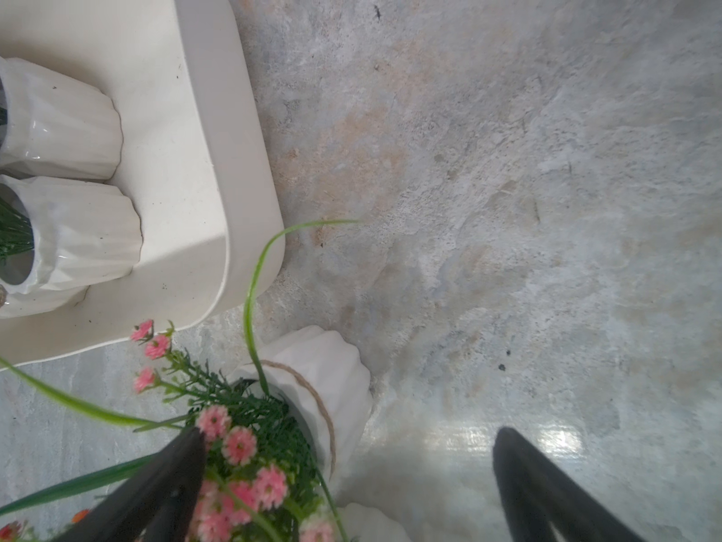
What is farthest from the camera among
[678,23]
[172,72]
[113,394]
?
[113,394]

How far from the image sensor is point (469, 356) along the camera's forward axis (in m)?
0.195

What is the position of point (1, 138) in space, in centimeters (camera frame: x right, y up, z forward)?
(-26.5, 9.1, 21.7)

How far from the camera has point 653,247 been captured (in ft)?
0.519

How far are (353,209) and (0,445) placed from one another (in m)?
0.662

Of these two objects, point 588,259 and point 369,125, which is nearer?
point 588,259

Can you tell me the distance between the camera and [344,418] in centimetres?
16.5

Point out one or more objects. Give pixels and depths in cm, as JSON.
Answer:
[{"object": "pink-flowered pot", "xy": [329, 371], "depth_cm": 17.7}]

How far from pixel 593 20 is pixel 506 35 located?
0.040 metres

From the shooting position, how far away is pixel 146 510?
65 millimetres

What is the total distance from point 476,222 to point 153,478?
0.598 ft

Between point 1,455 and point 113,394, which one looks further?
point 1,455

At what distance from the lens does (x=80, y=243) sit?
0.767ft

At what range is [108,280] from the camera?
286 mm

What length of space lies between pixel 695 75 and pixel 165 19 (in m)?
0.335

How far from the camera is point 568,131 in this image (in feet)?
0.548

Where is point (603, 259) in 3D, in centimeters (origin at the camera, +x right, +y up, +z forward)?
(13.0, 0.6, 16.6)

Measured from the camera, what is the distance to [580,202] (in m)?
0.167
